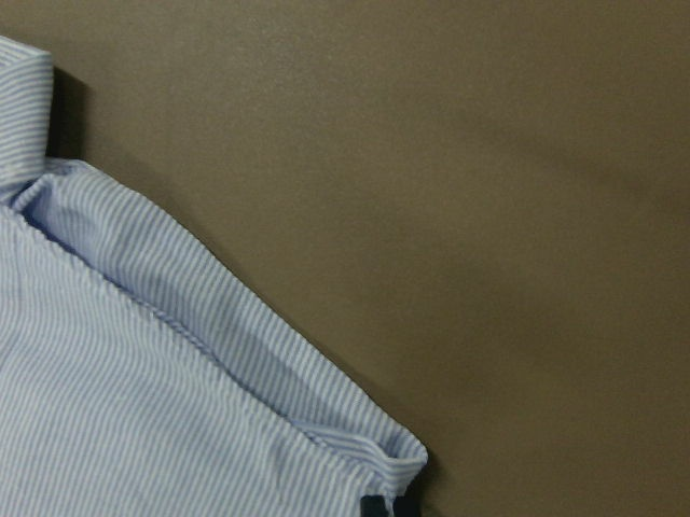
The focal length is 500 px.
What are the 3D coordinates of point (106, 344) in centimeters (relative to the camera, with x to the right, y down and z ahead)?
(-8.5, 3.1, 17.7)

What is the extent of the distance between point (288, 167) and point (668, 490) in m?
0.149

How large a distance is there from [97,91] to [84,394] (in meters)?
0.112

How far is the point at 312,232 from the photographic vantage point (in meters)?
0.165

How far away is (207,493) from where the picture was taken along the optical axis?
16.2cm

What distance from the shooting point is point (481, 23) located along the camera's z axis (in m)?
0.155

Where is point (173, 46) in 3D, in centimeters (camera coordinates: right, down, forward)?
(-6.2, -7.6, 17.9)

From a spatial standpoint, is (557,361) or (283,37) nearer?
(557,361)

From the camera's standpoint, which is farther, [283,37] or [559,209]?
[283,37]

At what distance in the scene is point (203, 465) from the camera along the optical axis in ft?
0.538

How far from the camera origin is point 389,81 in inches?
6.35

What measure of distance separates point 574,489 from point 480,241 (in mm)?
77

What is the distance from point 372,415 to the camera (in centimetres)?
15.7

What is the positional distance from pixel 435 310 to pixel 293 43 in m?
0.101

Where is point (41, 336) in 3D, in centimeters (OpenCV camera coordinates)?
(-11.4, 3.0, 18.5)

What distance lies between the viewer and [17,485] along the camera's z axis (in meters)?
0.181

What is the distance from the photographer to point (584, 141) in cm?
14.6

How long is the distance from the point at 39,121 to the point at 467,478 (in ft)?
0.628

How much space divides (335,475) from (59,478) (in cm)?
10.2

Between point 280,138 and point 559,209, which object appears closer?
point 559,209

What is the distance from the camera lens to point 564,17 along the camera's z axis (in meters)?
0.149
